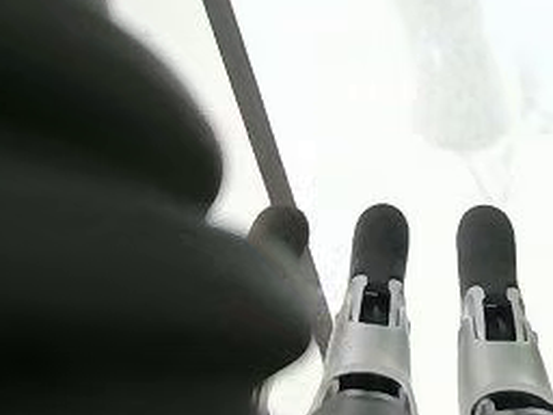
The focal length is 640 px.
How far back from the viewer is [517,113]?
1.850 feet

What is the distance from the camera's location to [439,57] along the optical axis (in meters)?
0.567

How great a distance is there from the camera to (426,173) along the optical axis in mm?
613

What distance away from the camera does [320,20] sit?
0.588 meters

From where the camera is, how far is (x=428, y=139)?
59.9cm

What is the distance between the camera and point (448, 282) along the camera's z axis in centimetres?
65.0

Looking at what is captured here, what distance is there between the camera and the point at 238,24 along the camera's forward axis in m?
0.596

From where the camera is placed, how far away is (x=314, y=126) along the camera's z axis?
62.9 cm

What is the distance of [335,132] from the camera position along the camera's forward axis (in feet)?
2.049
